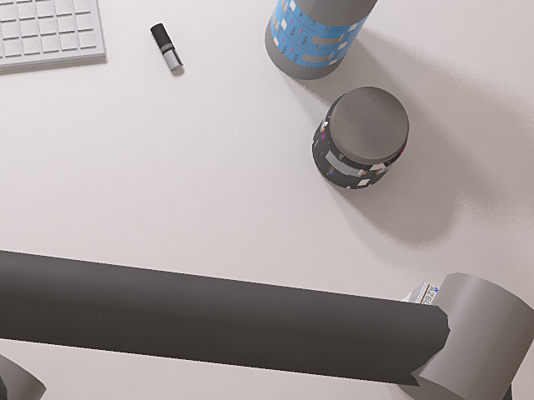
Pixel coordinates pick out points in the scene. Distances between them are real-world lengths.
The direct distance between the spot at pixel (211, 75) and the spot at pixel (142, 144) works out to 0.1 m.
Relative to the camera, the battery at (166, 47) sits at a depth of 1.6 m.
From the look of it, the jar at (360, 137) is 1.5 m from the camera.
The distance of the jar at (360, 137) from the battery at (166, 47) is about 0.2 m.
